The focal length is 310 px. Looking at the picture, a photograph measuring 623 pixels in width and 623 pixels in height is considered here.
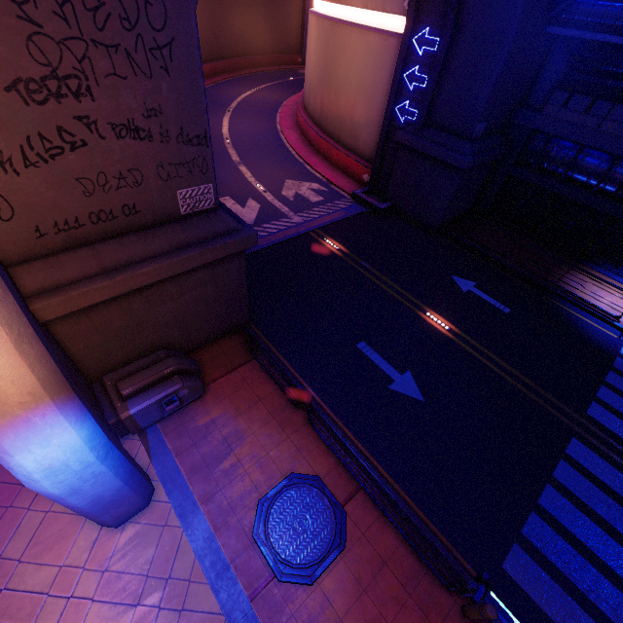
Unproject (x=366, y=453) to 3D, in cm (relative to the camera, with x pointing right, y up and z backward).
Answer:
(157, -404, -888)

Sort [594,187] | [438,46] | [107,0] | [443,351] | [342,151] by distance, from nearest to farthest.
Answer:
[107,0] → [443,351] → [438,46] → [594,187] → [342,151]

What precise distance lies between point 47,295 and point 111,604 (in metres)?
6.27

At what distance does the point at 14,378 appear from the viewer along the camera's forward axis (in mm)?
4160

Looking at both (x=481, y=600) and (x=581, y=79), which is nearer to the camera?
(x=481, y=600)

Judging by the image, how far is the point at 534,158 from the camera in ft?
54.4

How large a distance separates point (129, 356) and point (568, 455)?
1327cm

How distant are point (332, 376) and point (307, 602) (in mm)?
5651

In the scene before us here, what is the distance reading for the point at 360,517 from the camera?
24.9ft

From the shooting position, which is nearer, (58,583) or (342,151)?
(58,583)

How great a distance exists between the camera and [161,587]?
6.39 m

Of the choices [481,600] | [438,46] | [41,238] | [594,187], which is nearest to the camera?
[41,238]

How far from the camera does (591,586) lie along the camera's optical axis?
7270 mm

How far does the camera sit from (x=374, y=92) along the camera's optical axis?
18.4 meters

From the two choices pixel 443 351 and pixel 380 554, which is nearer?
pixel 380 554

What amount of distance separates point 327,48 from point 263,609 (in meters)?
28.2

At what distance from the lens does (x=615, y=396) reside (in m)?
11.1

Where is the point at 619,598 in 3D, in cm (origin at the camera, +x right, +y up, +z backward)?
(709, -660, -717)

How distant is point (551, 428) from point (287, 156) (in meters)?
22.8

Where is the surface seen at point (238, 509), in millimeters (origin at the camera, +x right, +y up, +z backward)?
(-1761, -4747, -7465)

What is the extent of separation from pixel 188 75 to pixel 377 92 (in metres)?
15.9

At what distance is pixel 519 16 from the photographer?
461 inches

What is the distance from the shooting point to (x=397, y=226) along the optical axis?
58.9 feet
